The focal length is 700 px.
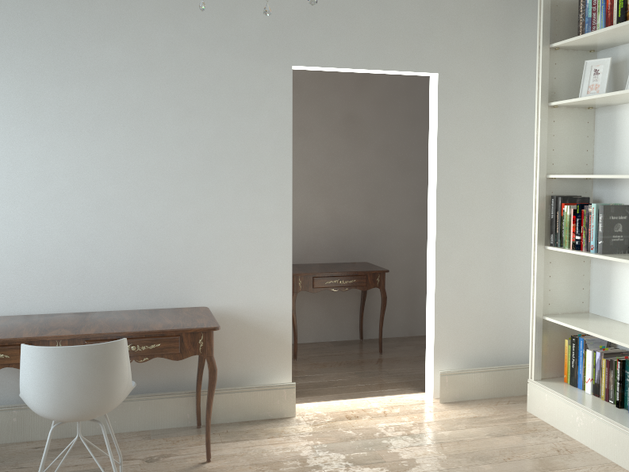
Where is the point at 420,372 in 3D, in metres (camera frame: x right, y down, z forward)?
(0.75, 0.96, 4.96)

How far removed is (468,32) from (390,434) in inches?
94.8

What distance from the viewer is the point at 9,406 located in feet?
12.0

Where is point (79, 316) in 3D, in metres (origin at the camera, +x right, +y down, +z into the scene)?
(-1.18, 0.41, 3.59)

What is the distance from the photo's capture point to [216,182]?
3.93 m

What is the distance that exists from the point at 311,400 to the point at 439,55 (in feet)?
7.35

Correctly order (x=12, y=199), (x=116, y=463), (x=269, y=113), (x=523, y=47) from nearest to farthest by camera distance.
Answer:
(x=116, y=463), (x=12, y=199), (x=269, y=113), (x=523, y=47)

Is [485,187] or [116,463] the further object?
[485,187]

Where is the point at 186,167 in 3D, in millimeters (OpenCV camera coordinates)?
(-700, -375, 3876)

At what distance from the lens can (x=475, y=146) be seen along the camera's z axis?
14.1 ft

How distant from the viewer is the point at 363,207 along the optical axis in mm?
5872

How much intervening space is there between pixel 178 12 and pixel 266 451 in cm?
235

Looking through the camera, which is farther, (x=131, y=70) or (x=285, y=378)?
(x=285, y=378)

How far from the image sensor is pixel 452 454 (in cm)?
349

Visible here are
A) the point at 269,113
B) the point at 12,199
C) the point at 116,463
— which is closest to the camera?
the point at 116,463

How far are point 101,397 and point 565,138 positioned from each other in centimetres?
285

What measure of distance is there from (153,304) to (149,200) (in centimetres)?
57

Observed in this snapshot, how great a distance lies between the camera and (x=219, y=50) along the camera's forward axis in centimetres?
387

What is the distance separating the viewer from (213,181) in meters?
3.92

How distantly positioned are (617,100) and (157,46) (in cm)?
246

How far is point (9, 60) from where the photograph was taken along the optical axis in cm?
360

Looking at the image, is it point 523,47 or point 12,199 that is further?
point 523,47

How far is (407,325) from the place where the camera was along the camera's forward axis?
606cm
